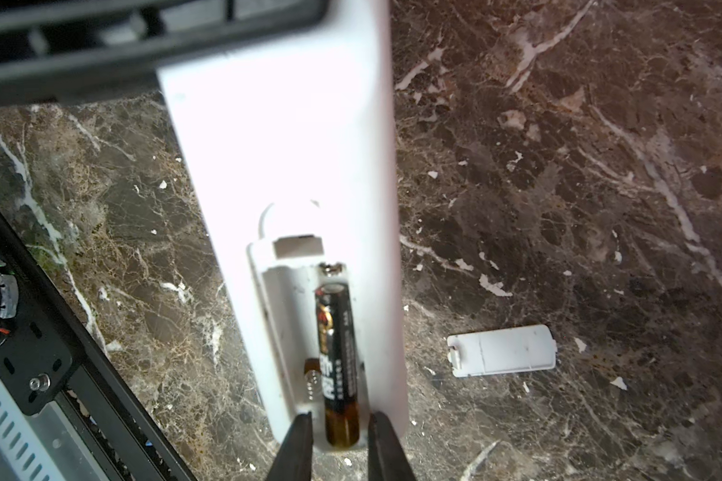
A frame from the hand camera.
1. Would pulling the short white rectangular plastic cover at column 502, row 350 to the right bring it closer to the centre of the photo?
no
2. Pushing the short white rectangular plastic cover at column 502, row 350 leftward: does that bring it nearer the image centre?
yes
